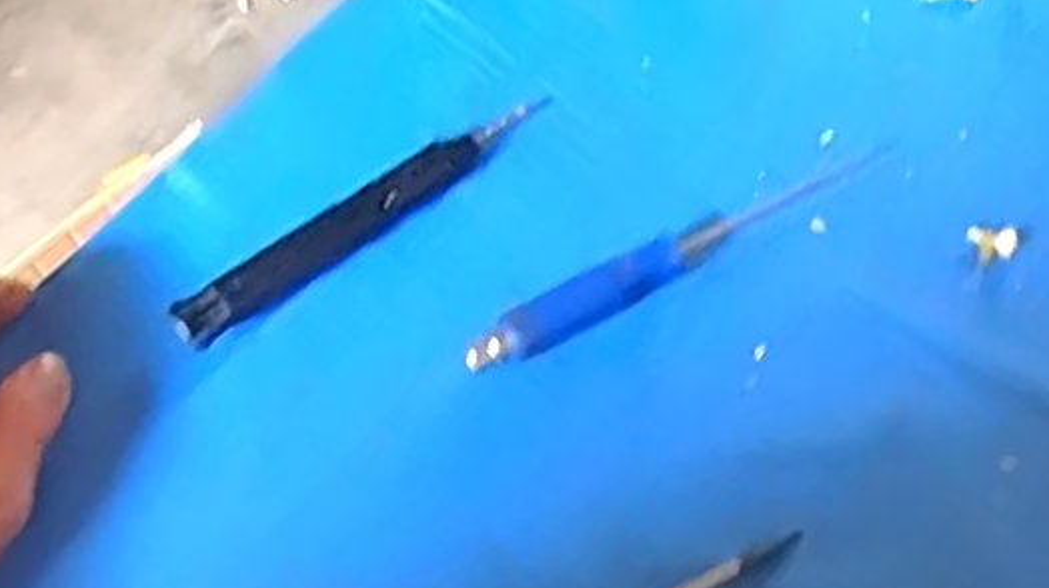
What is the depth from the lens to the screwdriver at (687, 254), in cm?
49.4
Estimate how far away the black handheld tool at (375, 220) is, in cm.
50.8
